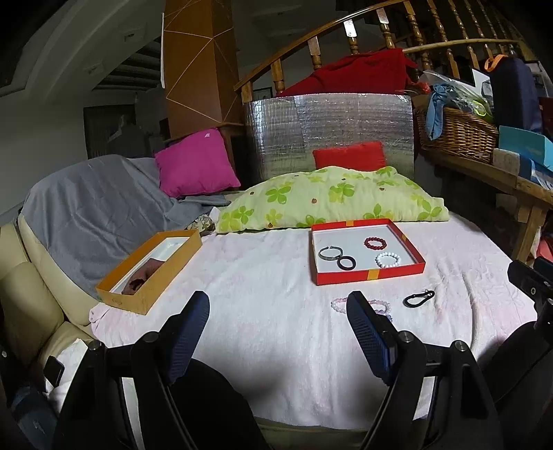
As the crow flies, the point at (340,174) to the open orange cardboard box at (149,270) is 78.9 centimetres.
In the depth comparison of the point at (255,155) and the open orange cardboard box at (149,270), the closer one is the open orange cardboard box at (149,270).
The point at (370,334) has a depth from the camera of 7.7 centimetres.
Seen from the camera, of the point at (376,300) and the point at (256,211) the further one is the point at (256,211).
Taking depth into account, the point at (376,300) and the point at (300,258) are 23.8 centimetres apart.
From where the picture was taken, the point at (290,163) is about 123.7 centimetres away.
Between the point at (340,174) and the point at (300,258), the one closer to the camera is the point at (300,258).
